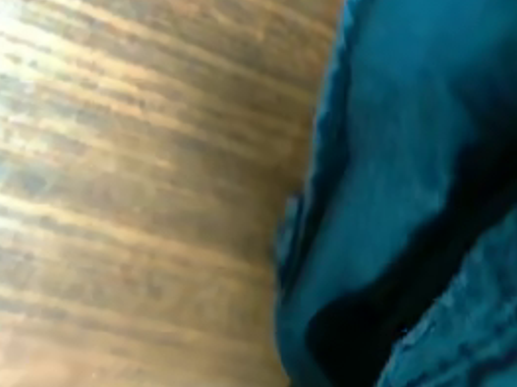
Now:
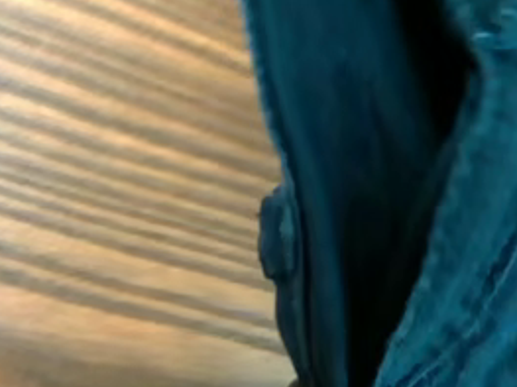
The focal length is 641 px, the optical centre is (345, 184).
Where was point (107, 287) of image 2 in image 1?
out of view
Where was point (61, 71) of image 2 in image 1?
out of view
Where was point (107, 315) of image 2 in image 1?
out of view
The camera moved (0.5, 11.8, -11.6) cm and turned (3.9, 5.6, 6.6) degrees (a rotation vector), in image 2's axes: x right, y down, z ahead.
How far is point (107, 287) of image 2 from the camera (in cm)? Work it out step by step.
Match in image 1: out of view, so can't triangulate
Depth ≈ 21.9 cm
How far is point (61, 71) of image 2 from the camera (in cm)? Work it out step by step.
Match in image 1: out of view, so can't triangulate
Depth ≈ 19.6 cm
